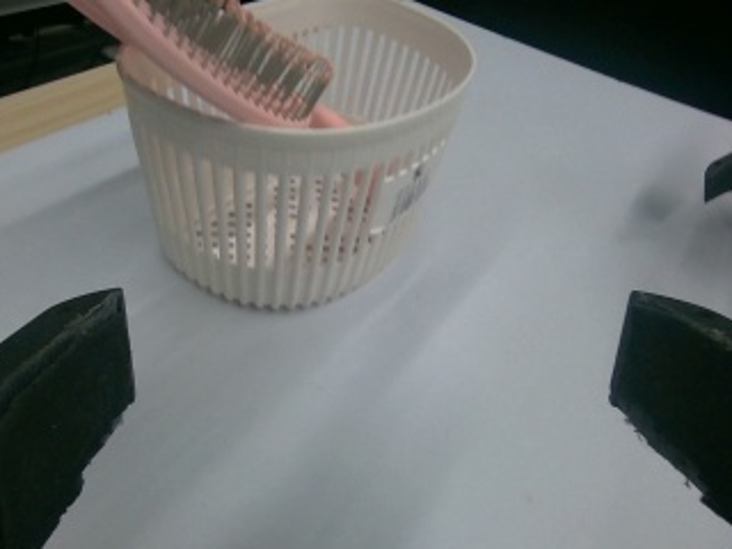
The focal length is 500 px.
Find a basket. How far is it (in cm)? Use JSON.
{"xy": [284, 204], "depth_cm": 18.7}
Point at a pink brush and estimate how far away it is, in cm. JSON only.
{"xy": [255, 74], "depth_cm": 17.1}
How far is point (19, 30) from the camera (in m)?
1.697
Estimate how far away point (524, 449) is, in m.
0.209
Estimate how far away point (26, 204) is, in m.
0.270
